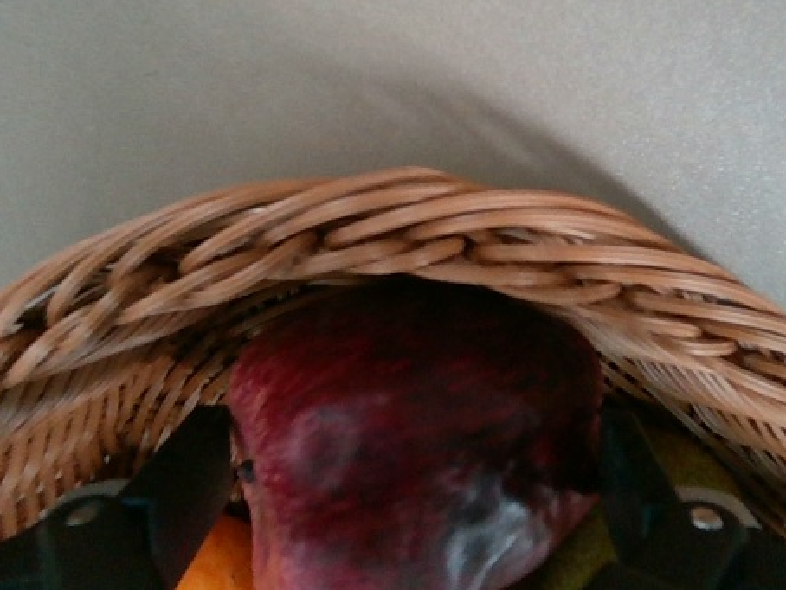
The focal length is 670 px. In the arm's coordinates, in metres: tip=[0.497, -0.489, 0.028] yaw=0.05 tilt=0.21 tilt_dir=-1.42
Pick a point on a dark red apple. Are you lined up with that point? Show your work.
Dark red apple: pixel (416, 442)
Where the gripper would land: (417, 374)
Offset right in the image ≈ 0.002 m
Offset up in the image ≈ 0.029 m (measured in the arm's xy plane; from this camera angle, the point appears below the landing spot)
Image right, in the arm's axes = (cos(yaw), sin(yaw)) = (cos(0.05), sin(0.05)) = (0.999, 0.050)
Image up, in the arm's axes = (-sin(yaw), cos(yaw)) = (-0.050, 0.999)
Move = offset right · image right + offset up · image up = 0.002 · (0.999, 0.050) + 0.029 · (-0.050, 0.999) = (0.001, 0.029) m
Target = tip + move = (0.497, -0.489) + (0.001, 0.029) = (0.498, -0.460) m
Distance to move = √(0.001² + 0.029²) = 0.029 m
Lined up (within 0.02 m)? 0.029 ≥ 0.02, so no
